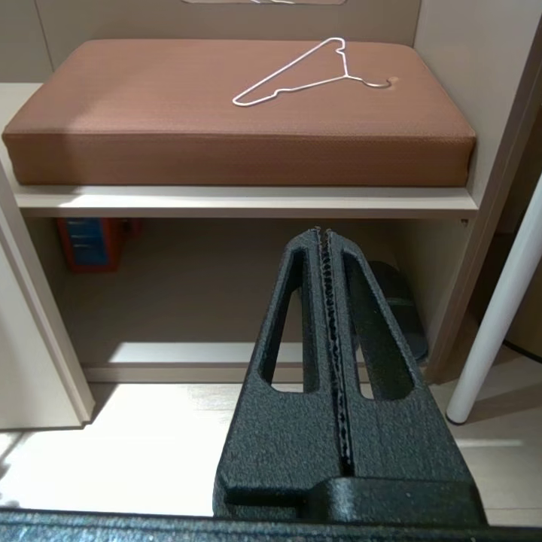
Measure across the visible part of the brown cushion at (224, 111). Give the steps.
Real span ~ 65.8 cm
Opposite edges: (18, 111), (460, 113)
Span in pixels = sqrt((460 - 18)**2 + (113 - 111)**2) = 442 px
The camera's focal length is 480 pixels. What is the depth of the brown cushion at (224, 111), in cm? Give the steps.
Distance from the camera = focal length * real span / span in pixels = 480 * 65.8 / 442 = 71.5 cm
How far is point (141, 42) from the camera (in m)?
0.952
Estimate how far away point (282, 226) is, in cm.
123.1
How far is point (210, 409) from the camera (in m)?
0.923
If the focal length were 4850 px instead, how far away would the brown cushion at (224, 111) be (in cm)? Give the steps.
Distance from the camera = focal length * real span / span in pixels = 4850 * 65.8 / 442 = 722.0 cm
